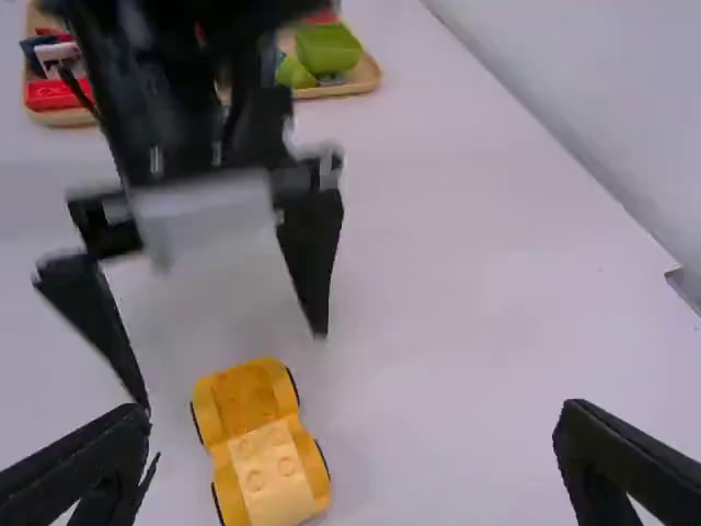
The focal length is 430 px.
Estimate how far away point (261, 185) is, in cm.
14.1
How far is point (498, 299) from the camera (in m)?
0.348
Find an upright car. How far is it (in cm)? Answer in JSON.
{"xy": [246, 396], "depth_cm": 24.9}
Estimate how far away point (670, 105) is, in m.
0.406
